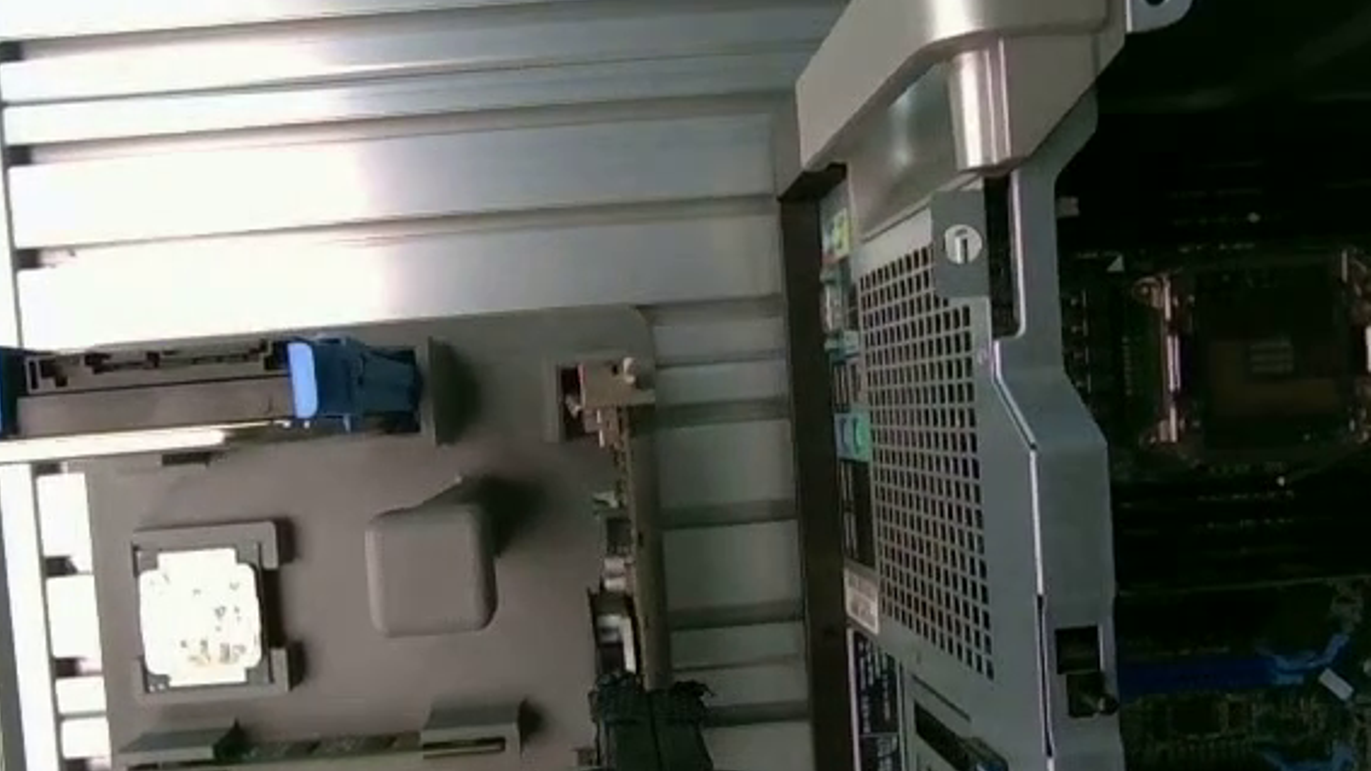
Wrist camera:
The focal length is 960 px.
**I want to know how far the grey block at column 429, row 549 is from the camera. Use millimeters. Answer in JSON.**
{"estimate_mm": 224}

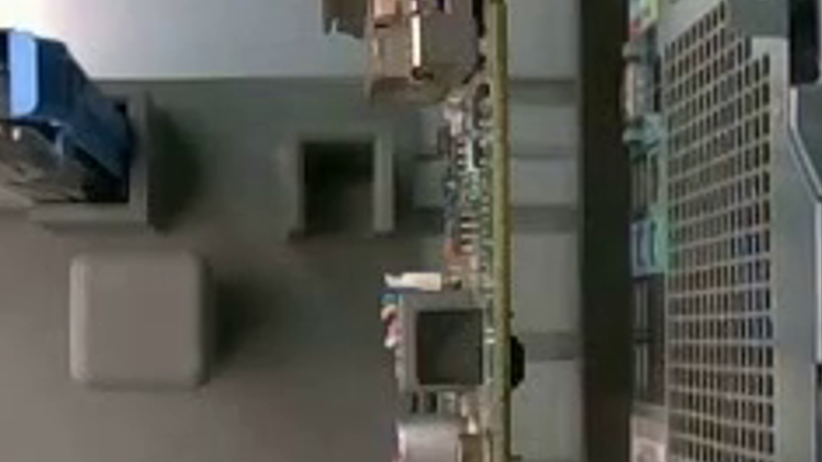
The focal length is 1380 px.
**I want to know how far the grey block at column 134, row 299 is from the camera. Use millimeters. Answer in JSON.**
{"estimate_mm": 285}

